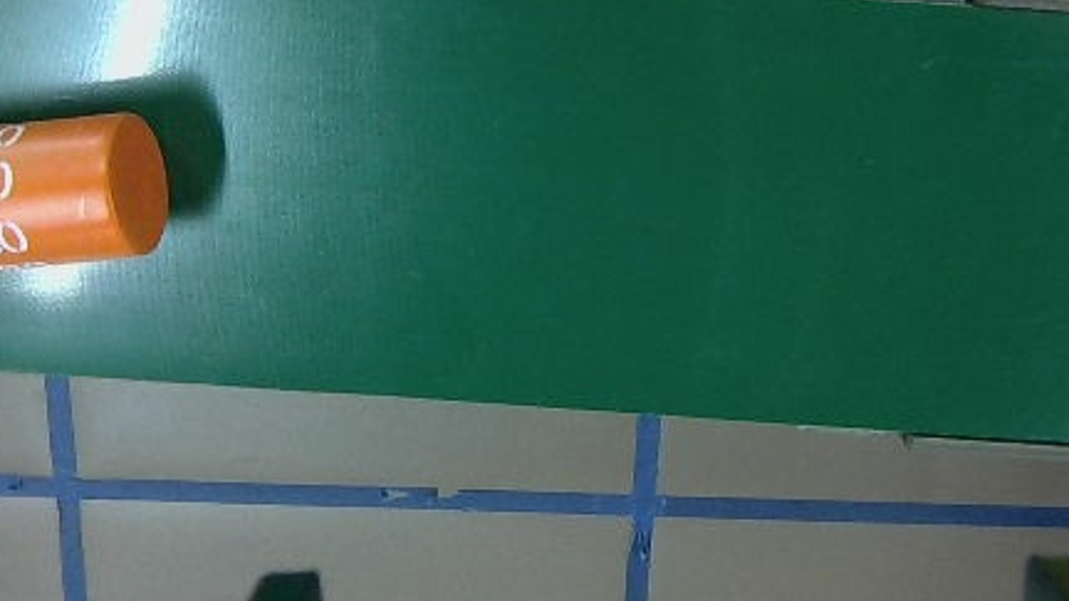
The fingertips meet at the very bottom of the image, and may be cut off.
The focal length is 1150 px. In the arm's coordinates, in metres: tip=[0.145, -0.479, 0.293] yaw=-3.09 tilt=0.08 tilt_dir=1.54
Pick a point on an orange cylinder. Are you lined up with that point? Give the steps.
Orange cylinder: at (72, 189)
Where the gripper would land: (622, 223)
Gap right in the picture ~ -0.169 m
Gap up in the picture ~ 0.021 m
Picture right, in the arm's axes = (cos(yaw), sin(yaw)) = (cos(-3.09), sin(-3.09)) = (-0.999, -0.052)
Picture up, in the arm's axes = (-sin(yaw), cos(yaw)) = (0.052, -0.999)
Move = gap right * picture right + gap up * picture up = -0.169 * (-0.999, -0.052) + 0.021 * (0.052, -0.999) = (0.170, -0.012) m
Goal = tip + move = (0.145, -0.479) + (0.170, -0.012) = (0.315, -0.491) m
Distance to move = sqrt(0.170**2 + (-0.012)**2) = 0.170 m
Lined up (within 0.02 m)? 0.170 >= 0.02, so no
